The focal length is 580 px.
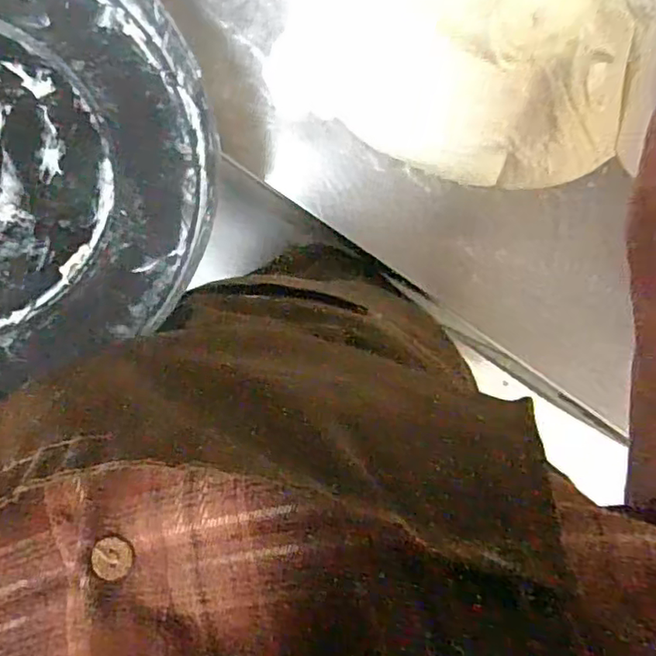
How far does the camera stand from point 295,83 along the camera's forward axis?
537mm

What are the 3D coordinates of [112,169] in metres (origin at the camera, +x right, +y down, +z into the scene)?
(-0.170, -0.125, 0.429)

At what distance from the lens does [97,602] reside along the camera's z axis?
0.492 ft

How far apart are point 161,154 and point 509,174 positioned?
30.2 cm

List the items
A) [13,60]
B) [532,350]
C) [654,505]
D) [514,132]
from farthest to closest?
[532,350] > [514,132] > [13,60] > [654,505]

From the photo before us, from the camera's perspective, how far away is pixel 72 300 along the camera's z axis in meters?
0.39

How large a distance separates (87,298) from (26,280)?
0.05 meters

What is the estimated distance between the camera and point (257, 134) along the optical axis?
548 mm

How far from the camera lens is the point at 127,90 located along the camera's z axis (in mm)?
442

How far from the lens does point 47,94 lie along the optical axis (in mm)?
421

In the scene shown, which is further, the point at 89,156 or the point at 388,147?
the point at 388,147

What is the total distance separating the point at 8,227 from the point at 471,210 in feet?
1.36

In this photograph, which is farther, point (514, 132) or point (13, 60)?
point (514, 132)

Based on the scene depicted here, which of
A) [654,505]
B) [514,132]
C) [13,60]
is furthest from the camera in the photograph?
[514,132]

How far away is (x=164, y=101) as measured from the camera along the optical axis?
17.56 inches

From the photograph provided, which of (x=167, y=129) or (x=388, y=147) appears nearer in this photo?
(x=167, y=129)

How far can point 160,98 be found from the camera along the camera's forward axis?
445 mm

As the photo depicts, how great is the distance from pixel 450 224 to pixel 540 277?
0.10 meters

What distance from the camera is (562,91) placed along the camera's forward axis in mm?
516

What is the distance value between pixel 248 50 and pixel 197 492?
1.576ft

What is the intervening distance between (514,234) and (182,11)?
37.2 cm

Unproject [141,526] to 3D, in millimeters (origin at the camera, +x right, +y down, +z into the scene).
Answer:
(-56, 60, 165)

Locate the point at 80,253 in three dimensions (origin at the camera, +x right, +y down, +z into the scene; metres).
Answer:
(-0.184, -0.055, 0.401)
